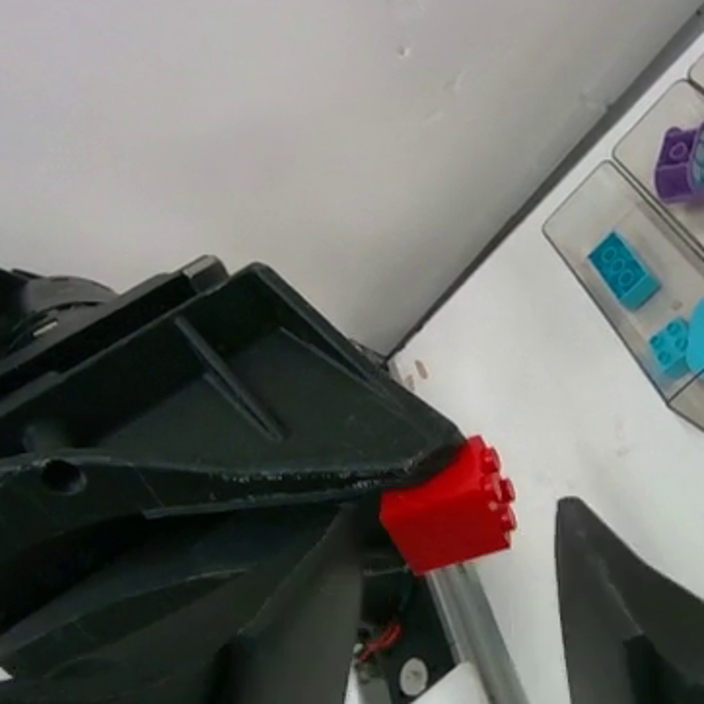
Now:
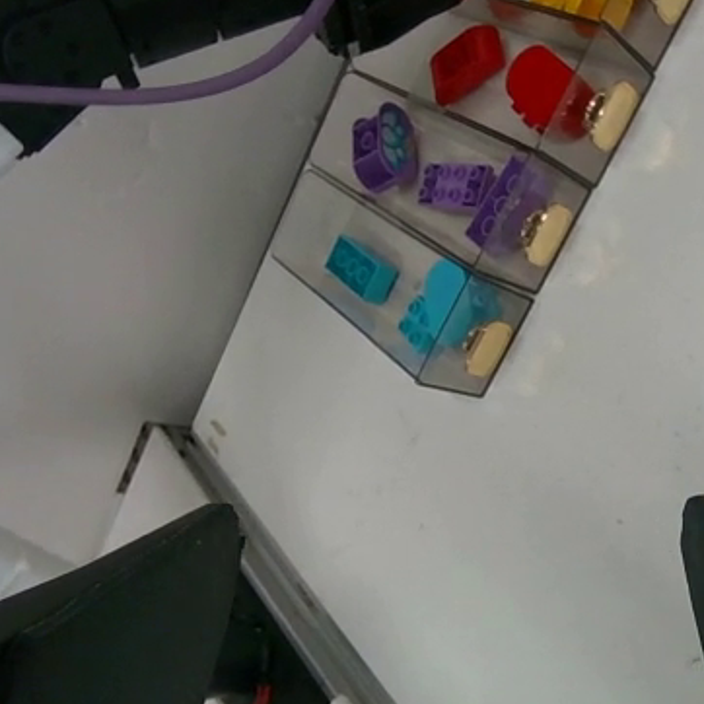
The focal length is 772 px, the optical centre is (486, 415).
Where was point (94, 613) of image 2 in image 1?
on the gripper
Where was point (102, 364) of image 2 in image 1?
[335, 275]
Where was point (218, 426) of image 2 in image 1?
[421, 368]
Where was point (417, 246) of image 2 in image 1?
[688, 267]
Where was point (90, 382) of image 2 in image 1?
[319, 287]
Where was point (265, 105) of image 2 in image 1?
[567, 81]
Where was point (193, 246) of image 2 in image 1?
[454, 192]
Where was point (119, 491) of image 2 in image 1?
hidden
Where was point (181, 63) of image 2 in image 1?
[511, 20]
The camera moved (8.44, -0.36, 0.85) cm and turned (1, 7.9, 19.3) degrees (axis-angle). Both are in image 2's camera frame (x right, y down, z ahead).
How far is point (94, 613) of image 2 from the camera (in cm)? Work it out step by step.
In image 1: it moves with the camera, so can't triangulate
Depth by eye ≈ 9.5 cm
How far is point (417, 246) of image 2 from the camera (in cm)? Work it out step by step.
In image 1: (688, 267)
Lens distortion: small
Corrected for the turn = (688, 267) rotated by (-1, -7.9, -19.3) degrees = (523, 244)
Disparity in x = 523 - 417 = 106 px
Pixels from centre = 523 - 486 = 37 px
Depth = (focal length × move right - pixels from centre × move ahead) / disparity = (772 × 8.44 - 37 × 0.85) / 106 = (6515.68 - 31.45) / 106 = 6484.23 / 106 = 61.2 cm
